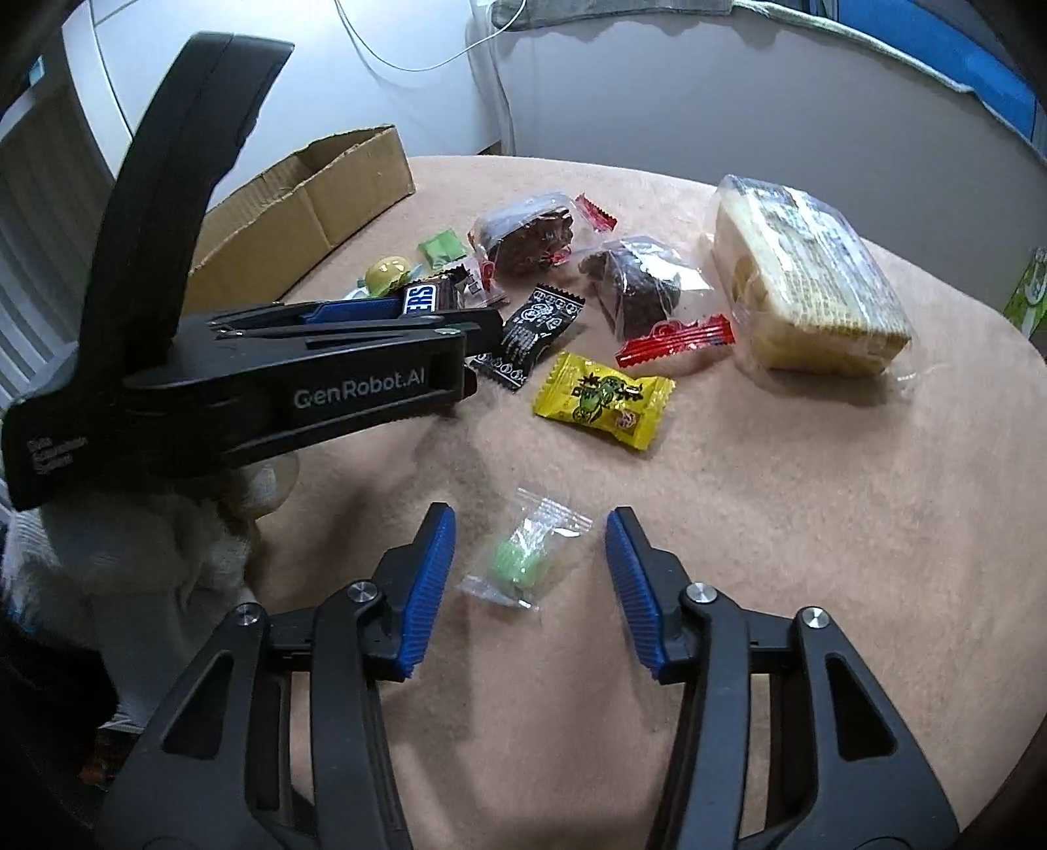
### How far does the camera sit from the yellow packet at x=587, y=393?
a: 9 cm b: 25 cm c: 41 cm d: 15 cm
d: 15 cm

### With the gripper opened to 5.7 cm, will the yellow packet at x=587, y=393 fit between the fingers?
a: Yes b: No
a: Yes

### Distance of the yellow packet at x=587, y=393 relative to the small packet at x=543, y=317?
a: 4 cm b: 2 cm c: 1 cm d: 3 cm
a: 4 cm

